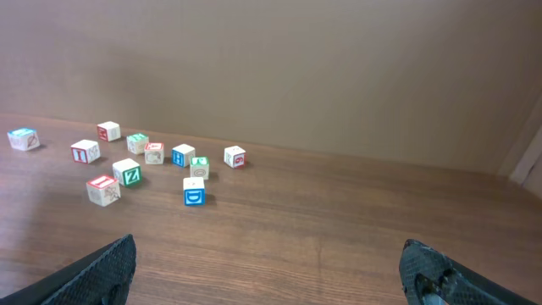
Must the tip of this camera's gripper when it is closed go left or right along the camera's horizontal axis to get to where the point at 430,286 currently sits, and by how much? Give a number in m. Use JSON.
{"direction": "right", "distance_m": 0.047}

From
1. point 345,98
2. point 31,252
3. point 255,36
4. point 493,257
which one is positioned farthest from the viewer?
point 345,98

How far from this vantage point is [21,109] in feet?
2.082

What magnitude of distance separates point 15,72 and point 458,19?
35.80 inches

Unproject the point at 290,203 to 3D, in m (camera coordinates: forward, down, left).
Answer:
(0.431, 0.082, -0.034)

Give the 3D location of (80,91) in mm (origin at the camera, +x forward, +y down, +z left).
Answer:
(605, -134, 419)

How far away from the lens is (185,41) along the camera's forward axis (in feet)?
1.791

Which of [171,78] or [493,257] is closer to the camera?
[493,257]

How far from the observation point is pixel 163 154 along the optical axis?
0.534m

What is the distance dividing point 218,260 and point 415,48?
51.5cm

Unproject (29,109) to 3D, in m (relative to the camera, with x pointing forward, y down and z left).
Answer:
(0.633, -0.097, 0.557)

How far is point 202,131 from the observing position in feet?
2.066

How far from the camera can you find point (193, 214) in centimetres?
38.6

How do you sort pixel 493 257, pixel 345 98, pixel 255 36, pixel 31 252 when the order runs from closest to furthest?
pixel 31 252 < pixel 493 257 < pixel 255 36 < pixel 345 98

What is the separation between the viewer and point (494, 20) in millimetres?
498

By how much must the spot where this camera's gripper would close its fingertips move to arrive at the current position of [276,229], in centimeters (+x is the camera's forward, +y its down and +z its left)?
(28.0, 7.1, -1.1)

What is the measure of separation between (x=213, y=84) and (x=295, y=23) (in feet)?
0.673

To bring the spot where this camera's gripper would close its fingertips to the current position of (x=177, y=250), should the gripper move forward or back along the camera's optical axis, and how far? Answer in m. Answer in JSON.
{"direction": "forward", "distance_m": 0.231}

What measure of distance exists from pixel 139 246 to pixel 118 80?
410 millimetres

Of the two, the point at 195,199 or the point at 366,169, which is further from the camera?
the point at 366,169

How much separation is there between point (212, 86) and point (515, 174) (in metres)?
0.692

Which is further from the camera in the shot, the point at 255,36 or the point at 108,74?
the point at 108,74

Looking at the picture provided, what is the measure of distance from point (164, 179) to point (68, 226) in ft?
0.487

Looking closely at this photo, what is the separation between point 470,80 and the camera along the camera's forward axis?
0.543 meters

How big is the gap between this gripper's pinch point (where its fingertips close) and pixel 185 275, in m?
0.239

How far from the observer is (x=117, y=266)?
8.3 centimetres

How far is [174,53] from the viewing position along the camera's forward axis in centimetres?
55.8
